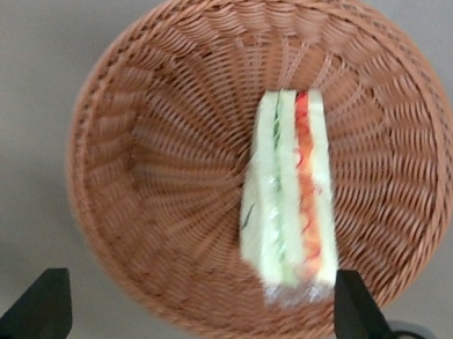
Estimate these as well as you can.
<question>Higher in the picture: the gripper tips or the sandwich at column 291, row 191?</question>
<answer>the sandwich at column 291, row 191</answer>
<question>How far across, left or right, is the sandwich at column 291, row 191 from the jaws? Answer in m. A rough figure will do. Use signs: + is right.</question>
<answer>+0.05</answer>
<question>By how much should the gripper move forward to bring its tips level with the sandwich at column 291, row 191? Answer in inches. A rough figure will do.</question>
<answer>5</answer>
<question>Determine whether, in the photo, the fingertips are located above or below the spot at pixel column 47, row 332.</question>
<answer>above</answer>
